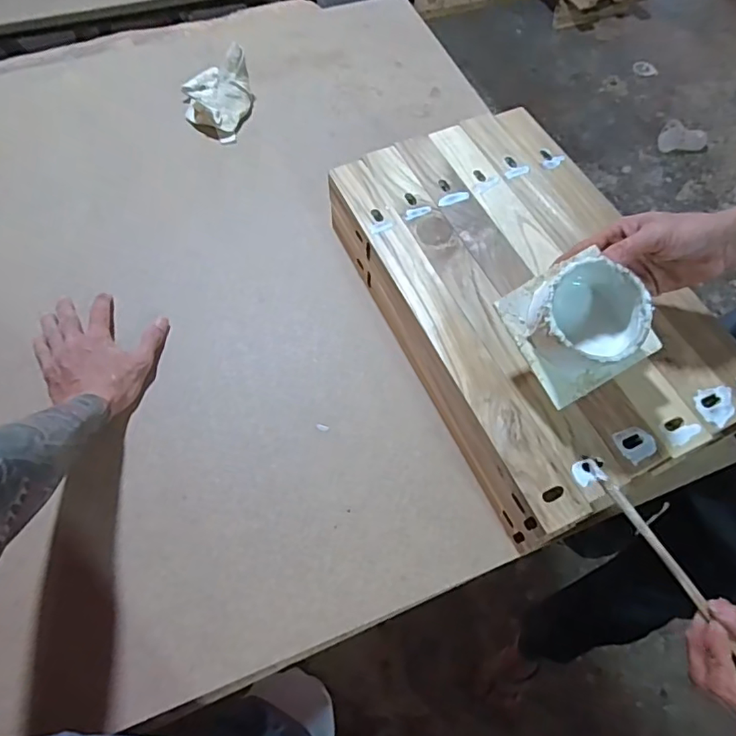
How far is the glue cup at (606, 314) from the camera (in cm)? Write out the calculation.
Endpoints: (600, 254), (600, 361)
Real size ~ 8.7 cm
Size in the image = 361 - 254 = 107 px
Focal length ~ 520 px
Distance = focal length * real size / size in the image = 520 * 8.7 / 107 = 42.3 cm
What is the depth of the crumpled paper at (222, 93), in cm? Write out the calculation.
Endpoints: (232, 44), (231, 142)
Real size ~ 14.4 cm
Size in the image = sqrt((232 - 231)**2 + (142 - 44)**2) = 98 px
Distance = focal length * real size / size in the image = 520 * 14.4 / 98 = 76.4 cm
